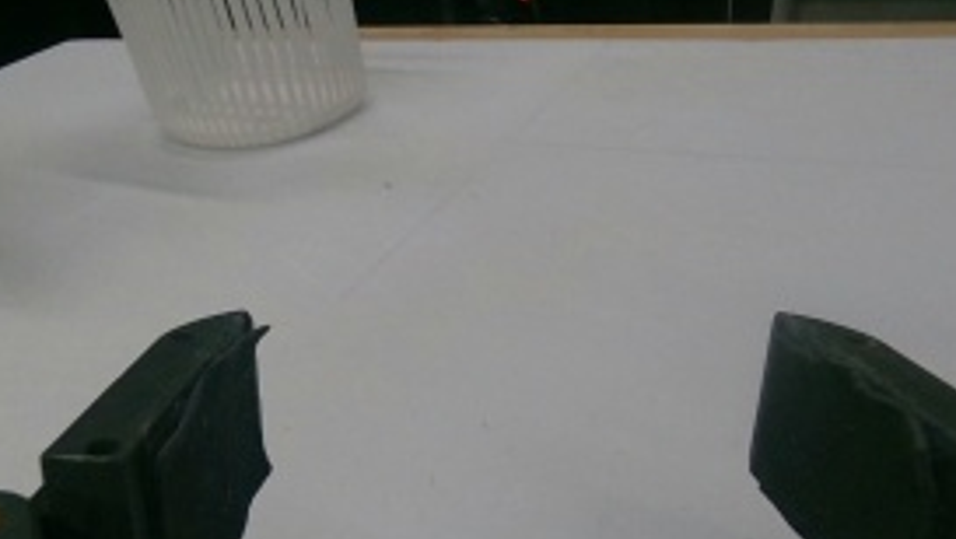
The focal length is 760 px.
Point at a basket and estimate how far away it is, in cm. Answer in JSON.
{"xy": [232, 29], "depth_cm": 35.3}
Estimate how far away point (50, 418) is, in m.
0.237
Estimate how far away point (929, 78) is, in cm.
33.8
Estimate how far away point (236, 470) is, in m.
0.092
